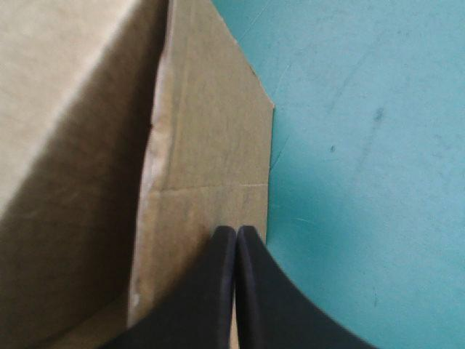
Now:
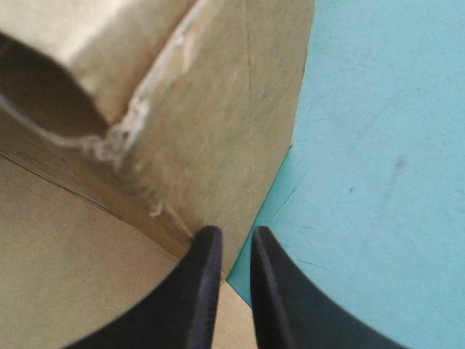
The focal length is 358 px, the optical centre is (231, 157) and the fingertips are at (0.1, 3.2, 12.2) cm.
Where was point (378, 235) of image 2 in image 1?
[358, 188]
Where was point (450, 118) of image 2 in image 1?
[432, 61]
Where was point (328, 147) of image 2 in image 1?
[309, 108]
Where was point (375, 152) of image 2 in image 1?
[354, 107]
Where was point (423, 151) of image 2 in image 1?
[402, 101]
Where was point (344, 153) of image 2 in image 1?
[324, 112]
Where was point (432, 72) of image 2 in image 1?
[414, 9]
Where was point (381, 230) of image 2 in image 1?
[361, 183]
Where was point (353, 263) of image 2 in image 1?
[336, 216]
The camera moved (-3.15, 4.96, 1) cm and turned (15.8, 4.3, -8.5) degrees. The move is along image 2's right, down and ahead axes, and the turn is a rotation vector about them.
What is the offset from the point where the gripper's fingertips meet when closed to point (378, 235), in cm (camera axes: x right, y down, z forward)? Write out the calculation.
In image 1: (358, 188)
Lens distortion: small
Without the rotation = (358, 188) rotated by (-15.8, -4.3, 8.5) degrees = (323, 308)
Disparity in y = 308 - 235 = 73 px
Pixels from centre = 308 - 157 = 151 px
Depth = (focal length * move down - pixels from centre * move ahead) / disparity = (358 * 4.96 - 151 * 1) / 73 = (1775.68 - 151) / 73 = 1624.68 / 73 = 22.3 cm
Right of the camera: about 9.0 cm
Down from the camera: about 4.8 cm
Offset = (right, down, depth) - fingertips = (9.0, 4.8, 22.3) - (0.1, 3.2, 12.2) = (8.9, 1.6, 10.1) cm
Between the fingers? no
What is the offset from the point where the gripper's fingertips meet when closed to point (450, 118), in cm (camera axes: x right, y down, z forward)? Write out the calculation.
In image 1: (432, 61)
Lens distortion: small
Without the rotation = (432, 61) rotated by (-15.8, -4.3, 8.5) degrees = (398, 190)
Disparity in y = 190 - 118 = 72 px
Pixels from centre = 190 - 157 = 33 px
Depth = (focal length * move down - pixels from centre * move ahead) / disparity = (358 * 4.96 - 33 * 1) / 72 = (1775.68 - 33) / 72 = 1742.68 / 72 = 24.2 cm
Right of the camera: about 14.6 cm
Down from the camera: about -2.6 cm
Offset = (right, down, depth) - fingertips = (14.6, -2.6, 24.2) - (0.1, 3.2, 12.2) = (14.5, -5.8, 12.0) cm
Between the fingers? no
